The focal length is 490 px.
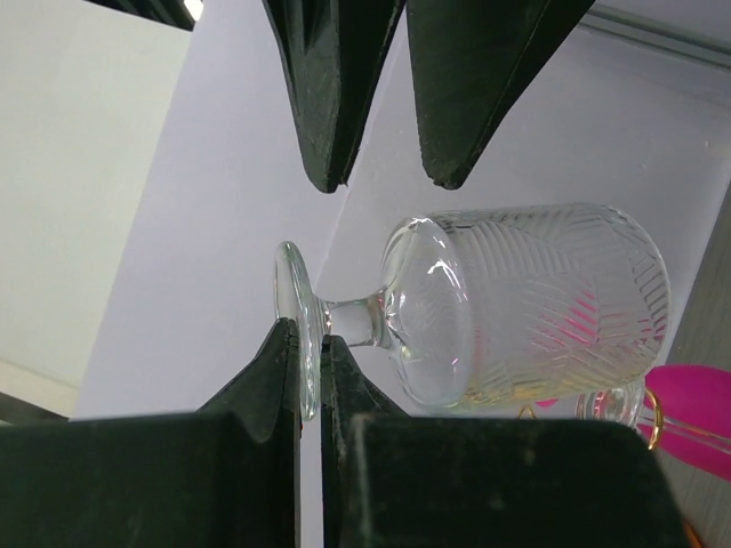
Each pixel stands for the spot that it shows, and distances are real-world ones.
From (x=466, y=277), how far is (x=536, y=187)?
77.1 cm

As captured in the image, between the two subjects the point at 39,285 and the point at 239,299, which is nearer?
the point at 239,299

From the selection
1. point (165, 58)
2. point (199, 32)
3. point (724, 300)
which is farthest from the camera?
point (165, 58)

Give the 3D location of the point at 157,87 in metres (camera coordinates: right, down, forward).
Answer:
(-0.408, -0.365, 0.933)

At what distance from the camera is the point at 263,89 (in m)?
0.839

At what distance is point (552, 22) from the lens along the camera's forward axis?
131 mm

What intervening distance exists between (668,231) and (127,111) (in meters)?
1.005

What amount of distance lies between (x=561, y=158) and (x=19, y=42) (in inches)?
41.93

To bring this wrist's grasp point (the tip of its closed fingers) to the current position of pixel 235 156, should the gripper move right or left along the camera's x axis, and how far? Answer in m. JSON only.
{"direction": "left", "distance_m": 0.210}

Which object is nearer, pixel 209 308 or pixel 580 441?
pixel 580 441

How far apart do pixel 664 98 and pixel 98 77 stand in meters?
1.030

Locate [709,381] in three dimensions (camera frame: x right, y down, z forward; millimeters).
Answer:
(262, 83, 396)

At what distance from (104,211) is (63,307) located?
0.211 metres

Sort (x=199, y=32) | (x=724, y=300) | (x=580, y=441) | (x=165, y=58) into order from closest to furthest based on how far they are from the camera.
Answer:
(x=580, y=441), (x=724, y=300), (x=199, y=32), (x=165, y=58)

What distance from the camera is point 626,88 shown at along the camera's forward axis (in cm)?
85.2

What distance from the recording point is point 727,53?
2.734ft

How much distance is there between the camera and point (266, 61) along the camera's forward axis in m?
0.837

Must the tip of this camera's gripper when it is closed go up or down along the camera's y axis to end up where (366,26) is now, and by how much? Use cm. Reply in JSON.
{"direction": "up", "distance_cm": 7.2}

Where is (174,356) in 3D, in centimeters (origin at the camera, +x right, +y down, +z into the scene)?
(-33.8, 14.6, 84.5)

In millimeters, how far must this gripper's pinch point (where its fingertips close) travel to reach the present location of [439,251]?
45

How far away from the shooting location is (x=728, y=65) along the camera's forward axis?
845 mm

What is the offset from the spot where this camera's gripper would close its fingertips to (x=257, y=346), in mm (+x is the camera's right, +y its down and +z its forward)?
(-173, 107, 694)

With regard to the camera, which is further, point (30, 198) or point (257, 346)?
point (30, 198)

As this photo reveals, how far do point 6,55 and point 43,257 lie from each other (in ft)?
1.375

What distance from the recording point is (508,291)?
0.142 metres

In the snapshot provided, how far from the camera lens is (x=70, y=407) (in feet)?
3.091

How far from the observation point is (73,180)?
935 mm
